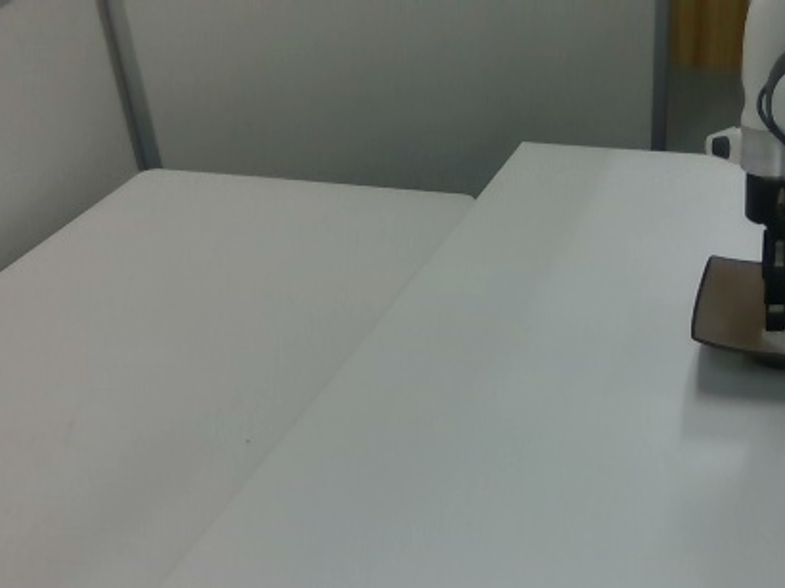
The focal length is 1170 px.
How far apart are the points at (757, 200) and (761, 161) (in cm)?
4.6
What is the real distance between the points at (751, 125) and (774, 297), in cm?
18.7
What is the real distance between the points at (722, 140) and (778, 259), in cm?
14.3
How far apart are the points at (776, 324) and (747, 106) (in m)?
0.244
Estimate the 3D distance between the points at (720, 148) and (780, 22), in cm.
16.2
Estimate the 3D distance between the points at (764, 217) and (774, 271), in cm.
5.8
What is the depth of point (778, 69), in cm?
107.6
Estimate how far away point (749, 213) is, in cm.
125.3
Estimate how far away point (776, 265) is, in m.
1.229
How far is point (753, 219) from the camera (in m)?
1.249
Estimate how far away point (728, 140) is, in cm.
124.4
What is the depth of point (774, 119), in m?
1.080
